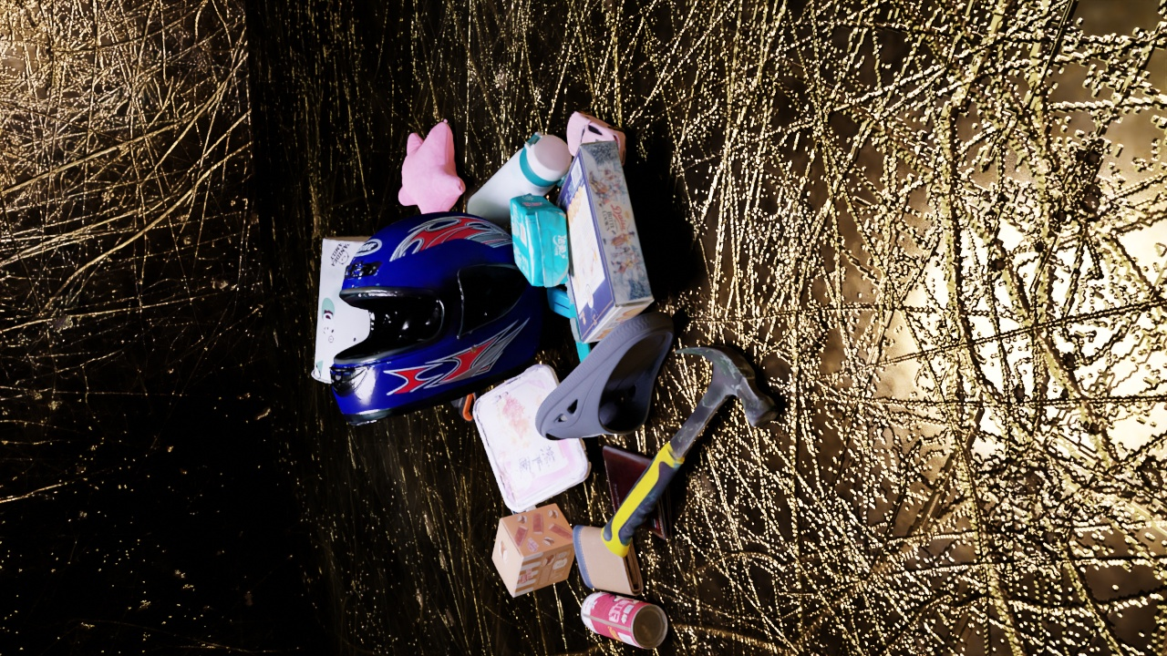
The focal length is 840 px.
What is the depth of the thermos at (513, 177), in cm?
112.9
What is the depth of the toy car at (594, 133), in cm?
98.2
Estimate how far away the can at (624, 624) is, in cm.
107.8
